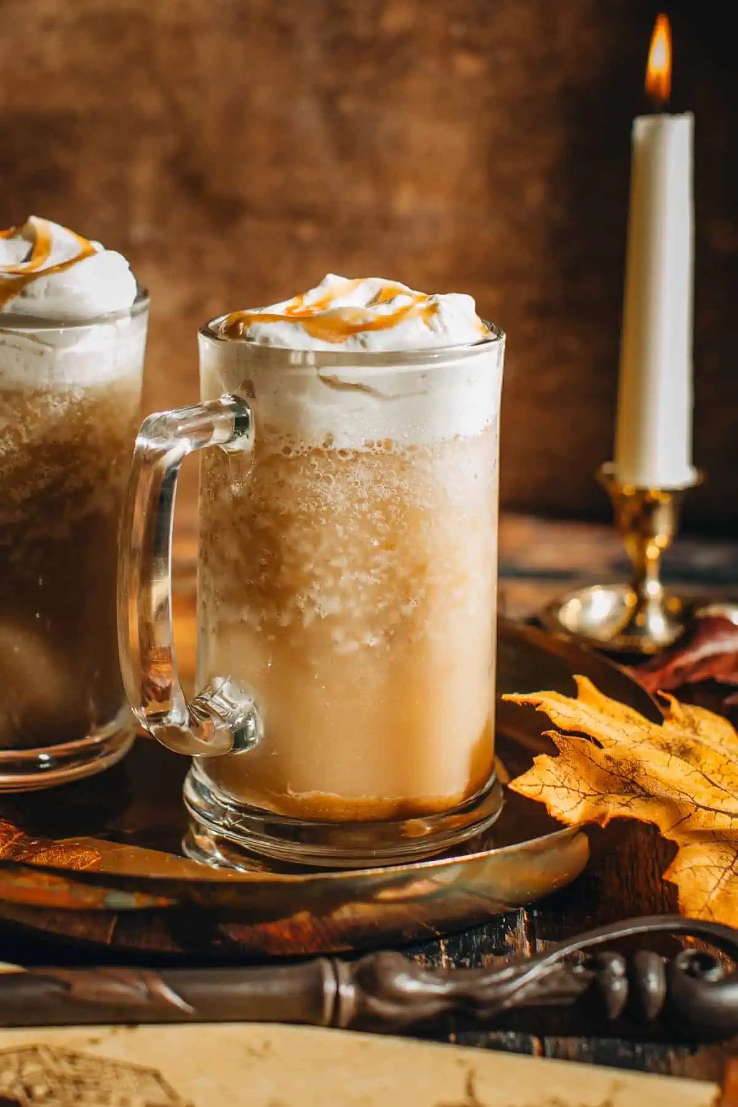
The span of the foam layer near [358, 396] along its longest direction is 7 centimetres.
The real width of the frozen butterbeer drink near [347, 577] is roughly 7 centimetres.
A ruler laid along the frozen butterbeer drink near [347, 577] would read about 15 centimetres.
From one end to the other, the glass mug handle near [152, 588] is roughly 9 centimetres.
Measured in 3D, the distance from the frozen butterbeer drink near [347, 577] to the foam layer near [358, 396] is 5 centimetres.
The physical length of the glass mug base near [322, 841] comes to roughly 8 centimetres.
As the crow flies, the brass candlestick holder near [645, 591] to the glass mug base near [322, 841] is 27 centimetres.
